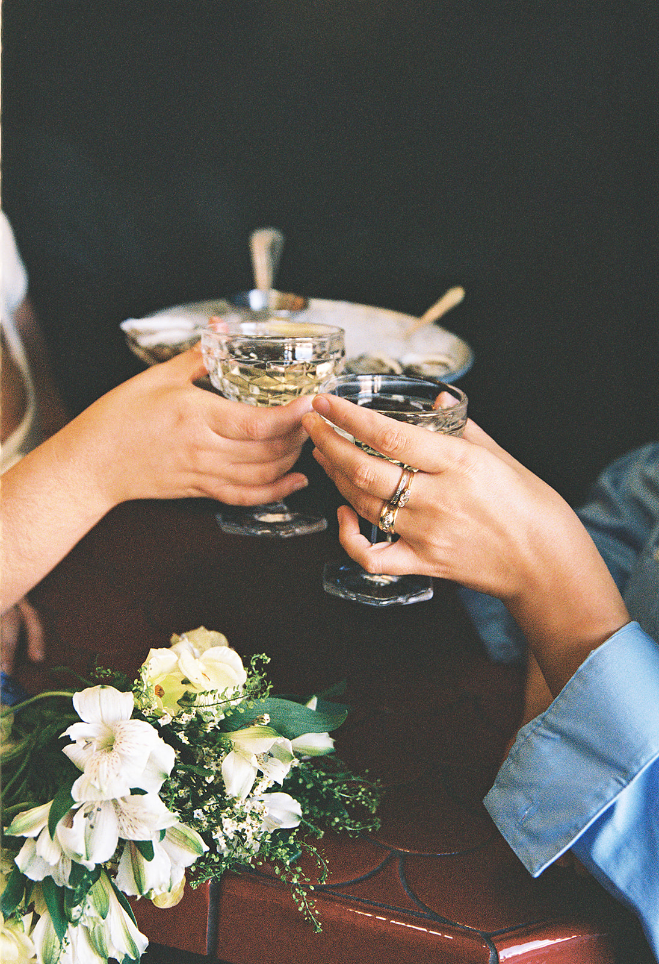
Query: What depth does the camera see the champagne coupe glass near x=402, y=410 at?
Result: Approx. 45.6 cm.
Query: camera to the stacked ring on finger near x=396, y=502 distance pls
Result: Approx. 43.4 cm.
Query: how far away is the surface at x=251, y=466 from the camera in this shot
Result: Approx. 52.7 cm.
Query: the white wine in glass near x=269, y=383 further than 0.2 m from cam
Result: Yes.
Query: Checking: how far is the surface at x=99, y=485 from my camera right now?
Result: Approx. 52.4 cm.
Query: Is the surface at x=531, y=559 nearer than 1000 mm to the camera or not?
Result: Yes.
